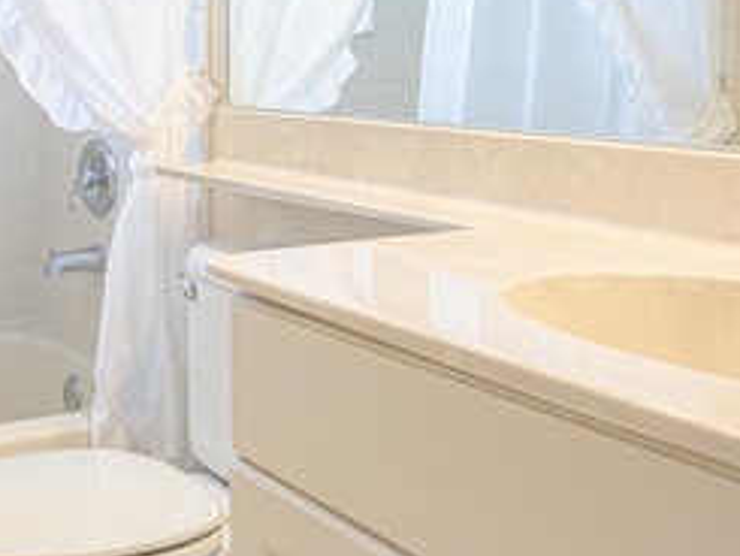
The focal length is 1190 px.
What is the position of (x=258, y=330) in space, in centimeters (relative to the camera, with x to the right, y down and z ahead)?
(-10, 5, 104)

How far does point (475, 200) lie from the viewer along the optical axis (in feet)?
5.06

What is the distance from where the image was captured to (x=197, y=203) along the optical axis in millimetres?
2109

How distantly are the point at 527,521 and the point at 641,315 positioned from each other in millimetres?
337

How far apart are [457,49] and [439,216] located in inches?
13.0

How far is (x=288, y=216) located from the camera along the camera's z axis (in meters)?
1.92

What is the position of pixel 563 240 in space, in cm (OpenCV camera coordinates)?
(20, -4, 126)

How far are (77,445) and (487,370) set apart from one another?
4.87 feet

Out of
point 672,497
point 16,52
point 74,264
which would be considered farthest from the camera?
point 74,264

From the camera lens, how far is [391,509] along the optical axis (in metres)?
0.90

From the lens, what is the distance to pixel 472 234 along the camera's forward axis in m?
1.27

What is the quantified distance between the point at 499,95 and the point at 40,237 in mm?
1645

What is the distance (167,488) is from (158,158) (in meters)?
0.65

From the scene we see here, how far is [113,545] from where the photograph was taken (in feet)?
4.69

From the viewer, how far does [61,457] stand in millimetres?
1705

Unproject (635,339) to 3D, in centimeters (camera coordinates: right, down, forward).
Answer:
(23, 5, 107)

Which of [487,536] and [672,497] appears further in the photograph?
[487,536]

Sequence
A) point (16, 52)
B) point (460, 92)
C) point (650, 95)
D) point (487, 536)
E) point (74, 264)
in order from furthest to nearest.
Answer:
point (74, 264)
point (16, 52)
point (460, 92)
point (650, 95)
point (487, 536)

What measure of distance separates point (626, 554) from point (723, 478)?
87 mm

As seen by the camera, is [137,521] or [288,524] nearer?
[288,524]

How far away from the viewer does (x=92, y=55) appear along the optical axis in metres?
1.96

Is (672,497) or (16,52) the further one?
(16,52)

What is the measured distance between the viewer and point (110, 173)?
2443mm
